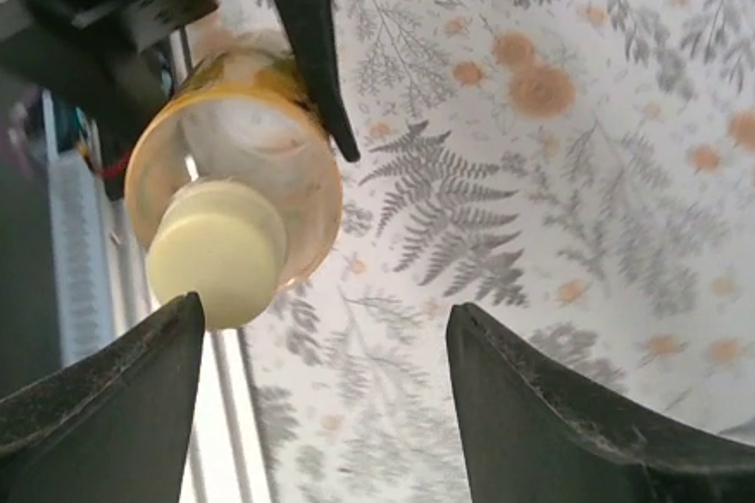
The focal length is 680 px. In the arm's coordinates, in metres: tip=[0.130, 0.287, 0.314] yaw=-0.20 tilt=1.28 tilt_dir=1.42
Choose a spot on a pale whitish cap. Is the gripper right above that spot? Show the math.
Pale whitish cap: at (218, 248)
Going straight down, the gripper lands at: (414, 450)
Gap right in the image ≈ -0.022 m
Gap up in the image ≈ 0.014 m
Image right, in the arm's axes = (cos(yaw), sin(yaw)) = (cos(-0.20), sin(-0.20)) = (0.980, -0.199)
Image up, in the arm's axes = (-sin(yaw), cos(yaw)) = (0.199, 0.980)
Move = gap right × image right + gap up × image up = -0.022 × (0.980, -0.199) + 0.014 × (0.199, 0.980) = (-0.019, 0.018) m
New position = tip + move = (0.130, 0.287) + (-0.019, 0.018) = (0.111, 0.305) m
Distance to move = √((-0.019)² + 0.018²) = 0.026 m
Lined up (within 0.02 m)? 0.026 ≥ 0.02, so no
